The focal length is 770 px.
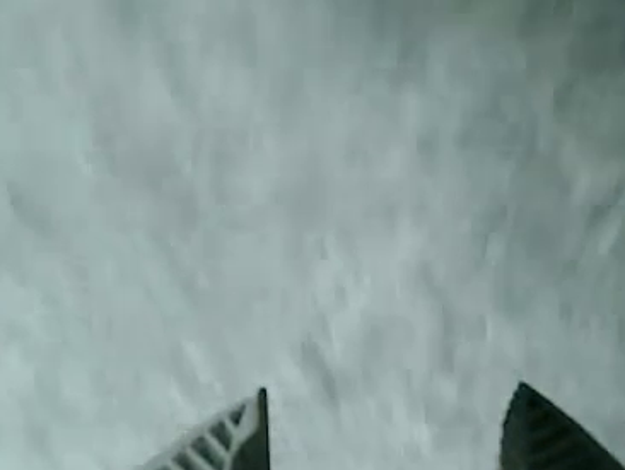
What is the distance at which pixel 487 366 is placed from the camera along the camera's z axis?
0.222 m

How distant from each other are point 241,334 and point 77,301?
0.049 m

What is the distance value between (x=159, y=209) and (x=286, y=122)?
0.142 ft

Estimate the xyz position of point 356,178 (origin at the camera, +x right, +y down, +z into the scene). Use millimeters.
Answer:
(12, -15, 211)

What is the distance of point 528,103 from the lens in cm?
20.4

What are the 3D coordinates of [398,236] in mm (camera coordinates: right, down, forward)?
(24, 0, 215)

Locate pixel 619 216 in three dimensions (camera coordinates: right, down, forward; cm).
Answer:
(8.4, -0.5, 21.0)

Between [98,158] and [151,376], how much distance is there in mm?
66

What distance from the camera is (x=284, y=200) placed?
0.703ft

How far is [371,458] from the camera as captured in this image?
0.232m

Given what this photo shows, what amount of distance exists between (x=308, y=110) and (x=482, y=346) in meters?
0.084

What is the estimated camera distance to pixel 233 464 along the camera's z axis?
10.6 centimetres

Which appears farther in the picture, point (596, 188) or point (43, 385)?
point (43, 385)

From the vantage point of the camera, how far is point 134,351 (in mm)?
229

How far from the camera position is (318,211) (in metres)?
0.214

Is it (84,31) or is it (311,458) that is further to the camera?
(311,458)

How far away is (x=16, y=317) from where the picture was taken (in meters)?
0.228

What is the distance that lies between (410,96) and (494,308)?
0.064 m

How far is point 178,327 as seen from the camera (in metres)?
0.226

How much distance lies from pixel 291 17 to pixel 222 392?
0.357ft
